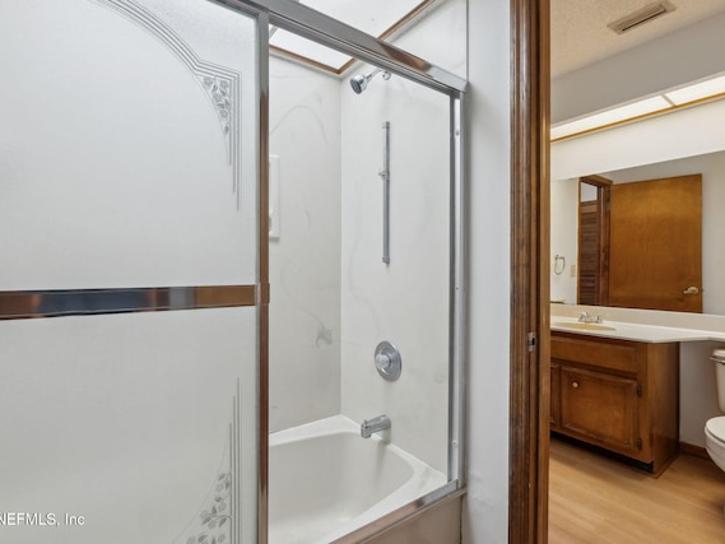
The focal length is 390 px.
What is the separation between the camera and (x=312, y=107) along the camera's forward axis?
1.95 metres

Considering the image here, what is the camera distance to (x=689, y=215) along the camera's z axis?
2.44m

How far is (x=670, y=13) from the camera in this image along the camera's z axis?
6.44 feet

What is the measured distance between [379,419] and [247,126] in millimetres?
1368

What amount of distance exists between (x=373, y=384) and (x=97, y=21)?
1.61 meters

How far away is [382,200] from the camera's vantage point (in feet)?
5.82

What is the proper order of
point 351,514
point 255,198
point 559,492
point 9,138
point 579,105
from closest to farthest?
point 9,138 < point 255,198 < point 351,514 < point 559,492 < point 579,105

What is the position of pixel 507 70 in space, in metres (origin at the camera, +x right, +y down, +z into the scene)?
(0.49, -0.68, 1.32)

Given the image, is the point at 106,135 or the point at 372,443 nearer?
the point at 106,135

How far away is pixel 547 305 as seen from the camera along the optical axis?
132 cm

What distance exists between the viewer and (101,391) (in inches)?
30.8

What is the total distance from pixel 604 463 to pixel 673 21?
2.43 m

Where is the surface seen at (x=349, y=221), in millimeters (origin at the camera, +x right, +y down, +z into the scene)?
(-68, -264, 2001)

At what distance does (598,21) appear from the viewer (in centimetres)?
205

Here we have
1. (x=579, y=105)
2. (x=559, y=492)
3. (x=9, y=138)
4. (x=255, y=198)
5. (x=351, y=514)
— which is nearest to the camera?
(x=9, y=138)

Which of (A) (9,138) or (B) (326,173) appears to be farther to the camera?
(B) (326,173)

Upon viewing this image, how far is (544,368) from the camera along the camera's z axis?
1.32 m

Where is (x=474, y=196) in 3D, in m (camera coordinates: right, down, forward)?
(0.41, -0.27, 1.42)

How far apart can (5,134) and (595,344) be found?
8.89 ft

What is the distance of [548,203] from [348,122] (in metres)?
1.10

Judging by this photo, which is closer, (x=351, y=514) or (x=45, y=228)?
(x=45, y=228)

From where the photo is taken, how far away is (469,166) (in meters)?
1.43

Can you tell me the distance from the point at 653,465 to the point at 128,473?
2.59 m
